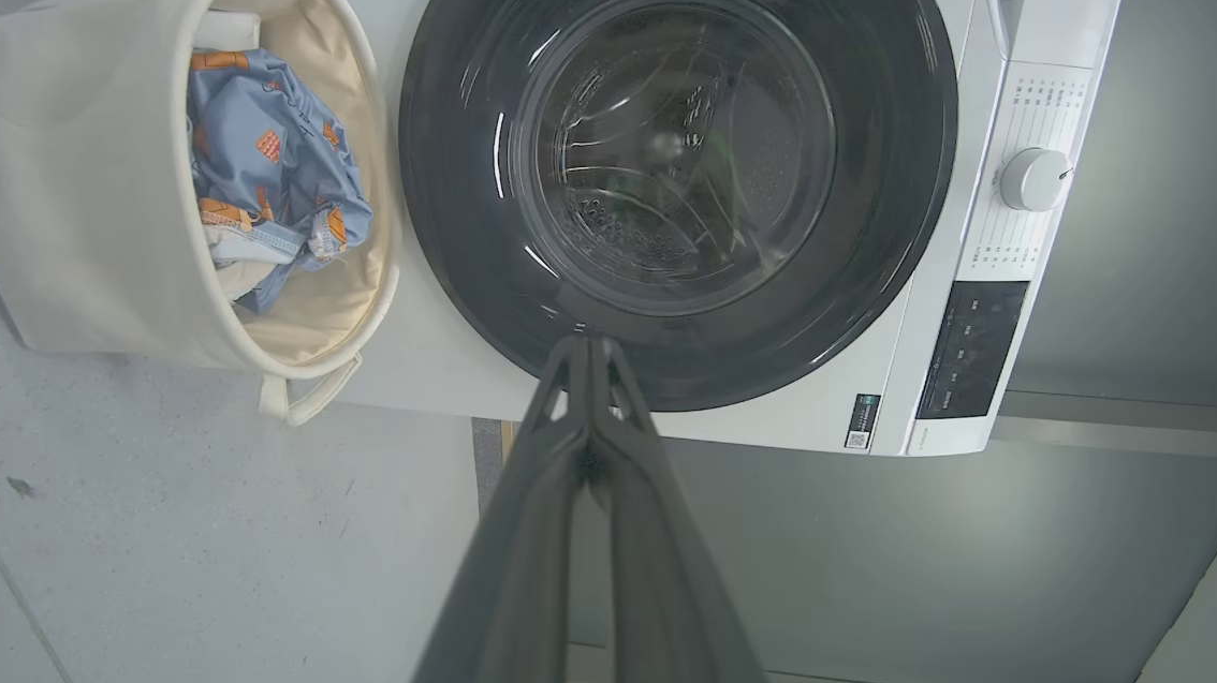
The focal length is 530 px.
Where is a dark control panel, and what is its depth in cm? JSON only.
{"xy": [965, 350], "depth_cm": 49.8}
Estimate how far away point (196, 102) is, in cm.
34.8
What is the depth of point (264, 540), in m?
0.683
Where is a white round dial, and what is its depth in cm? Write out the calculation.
Pixel: (1032, 179)
Edges: (1022, 209), (1045, 150)
Apparent size = √((1045 - 1022)² + (209 - 150)²) = 63 px
Physical size ≈ 5.0 cm
Depth = focal length × physical size / apparent size = 530 × 5.0 / 63 = 42.1 cm
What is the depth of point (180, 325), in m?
0.333
